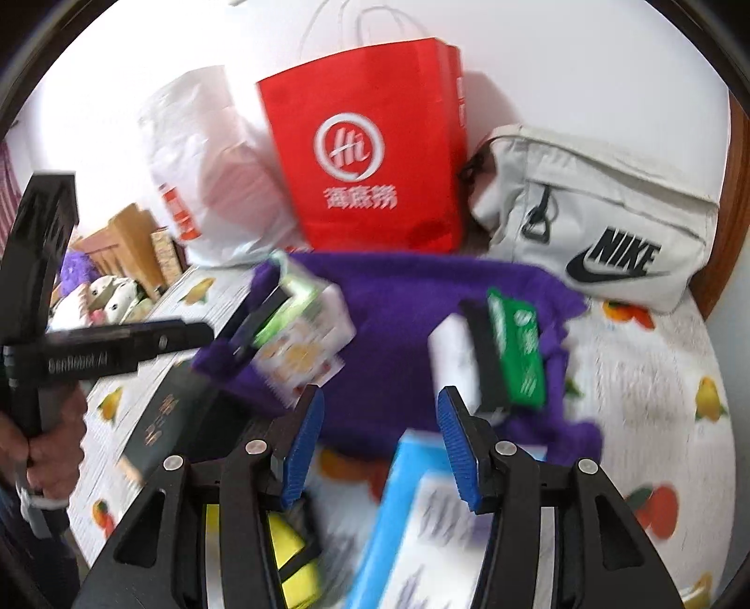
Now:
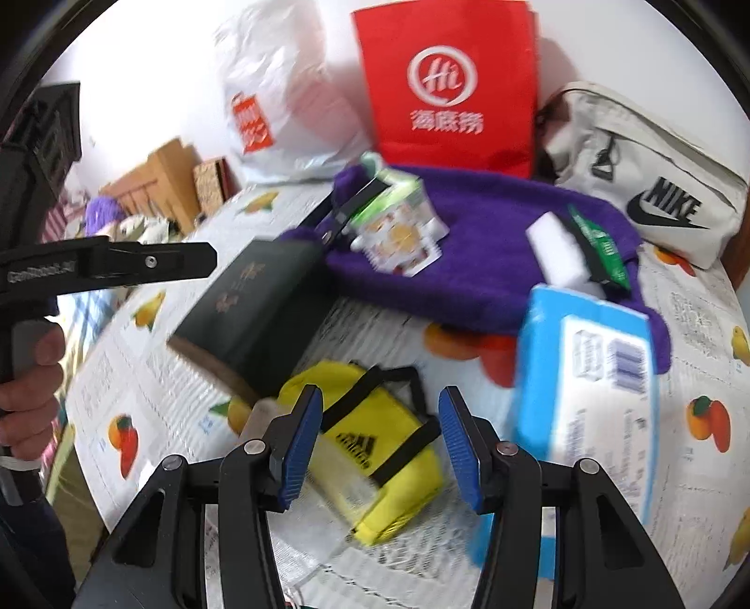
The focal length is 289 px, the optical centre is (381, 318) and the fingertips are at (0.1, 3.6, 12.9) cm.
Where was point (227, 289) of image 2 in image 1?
[152, 422]
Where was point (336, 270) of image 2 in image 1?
[239, 399]
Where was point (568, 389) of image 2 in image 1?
[405, 554]
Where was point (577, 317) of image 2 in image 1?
[437, 475]
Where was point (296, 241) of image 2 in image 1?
[201, 373]
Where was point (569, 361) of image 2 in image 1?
[415, 525]
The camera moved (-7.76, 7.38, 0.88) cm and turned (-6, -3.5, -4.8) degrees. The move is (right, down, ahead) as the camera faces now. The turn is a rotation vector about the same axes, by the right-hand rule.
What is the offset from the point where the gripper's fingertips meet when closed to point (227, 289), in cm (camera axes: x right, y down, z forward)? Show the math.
Match in image 1: (152, 422)
Lens distortion: too large to triangulate
Depth by eye ≈ 18.9 cm
Right of the camera ≈ -11.2 cm
Down from the camera ≈ -2.1 cm
From the fingertips = (right, down, depth) − fingertips = (-11.2, -2.1, 18.9) − (0.1, 3.6, 12.9) = (-11.3, -5.7, 6.0) cm
Is that point where the fingertips would close? no
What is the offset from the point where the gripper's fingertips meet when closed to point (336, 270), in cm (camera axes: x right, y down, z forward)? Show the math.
Match in image 1: (239, 399)
Lens distortion: too large to triangulate
Depth by eye ≈ 22.3 cm
Right of the camera = (x − centre x) × depth / focal length = (336 − 381) × 22.3 / 289 = -3.5 cm
Down from the camera = (y − centre y) × depth / focal length = (270 − 318) × 22.3 / 289 = -3.7 cm
From the fingertips = (right, down, depth) − fingertips = (-3.5, -3.7, 22.3) − (0.1, 3.6, 12.9) = (-3.6, -7.3, 9.4) cm
Is that point where the fingertips would close? no
